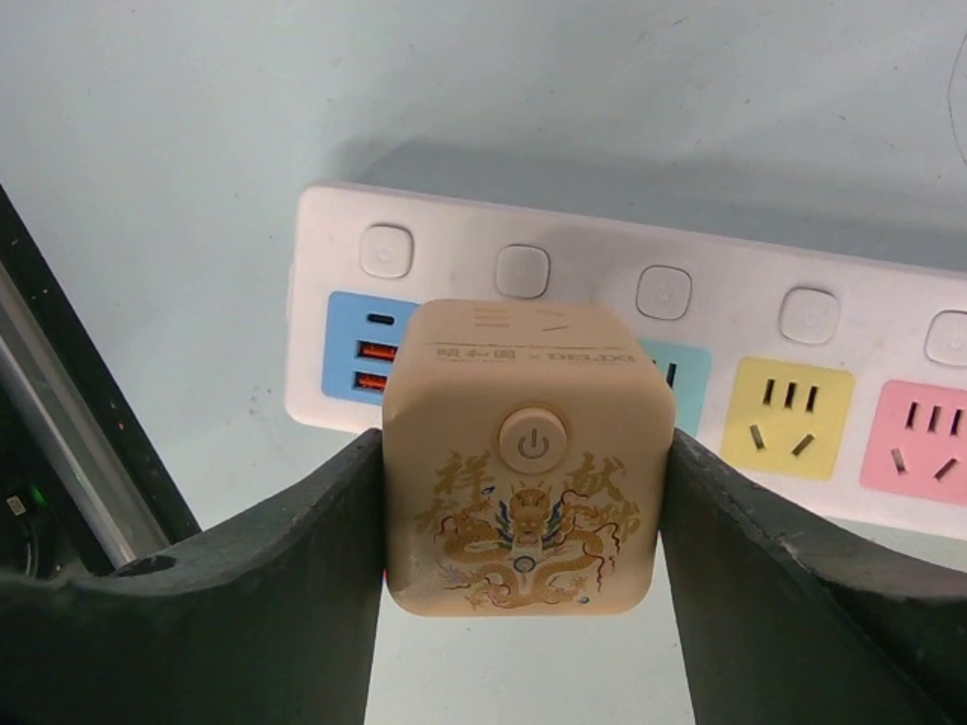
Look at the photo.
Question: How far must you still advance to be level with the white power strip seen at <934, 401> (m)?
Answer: 0.028 m

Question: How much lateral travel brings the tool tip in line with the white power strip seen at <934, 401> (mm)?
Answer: 117 mm to the right

